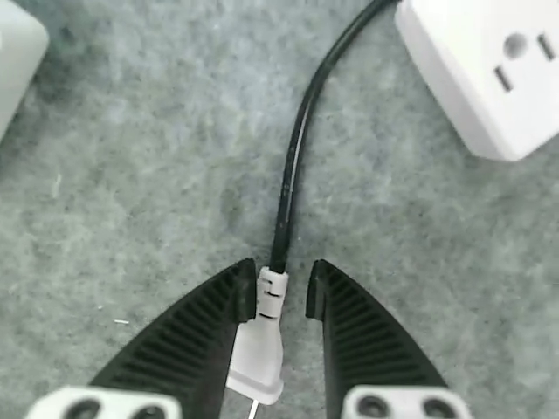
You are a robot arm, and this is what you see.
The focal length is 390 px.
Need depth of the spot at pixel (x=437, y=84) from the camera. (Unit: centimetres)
10.7 cm.
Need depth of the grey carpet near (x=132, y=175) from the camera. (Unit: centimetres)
11.4 cm.
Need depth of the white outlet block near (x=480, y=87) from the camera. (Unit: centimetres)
9.8 cm.
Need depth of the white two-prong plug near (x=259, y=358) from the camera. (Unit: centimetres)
12.6 cm.
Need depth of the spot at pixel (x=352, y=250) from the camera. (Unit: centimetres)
12.9 cm.
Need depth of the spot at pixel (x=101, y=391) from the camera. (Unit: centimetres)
7.4 cm.
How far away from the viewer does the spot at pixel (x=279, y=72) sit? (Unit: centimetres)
11.1 cm.
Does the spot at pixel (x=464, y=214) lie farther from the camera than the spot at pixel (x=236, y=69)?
Yes.
